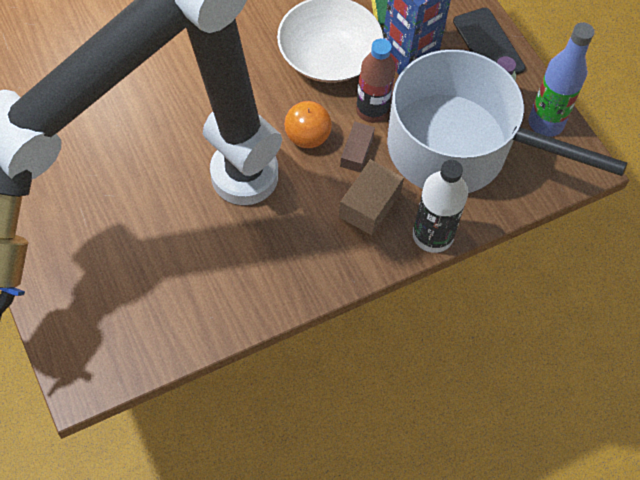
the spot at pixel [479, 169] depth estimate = 1.54 m
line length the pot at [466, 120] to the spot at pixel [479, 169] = 0.15 m
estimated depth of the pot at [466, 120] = 1.66 m
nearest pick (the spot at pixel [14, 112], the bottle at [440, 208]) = The spot at pixel [14, 112]
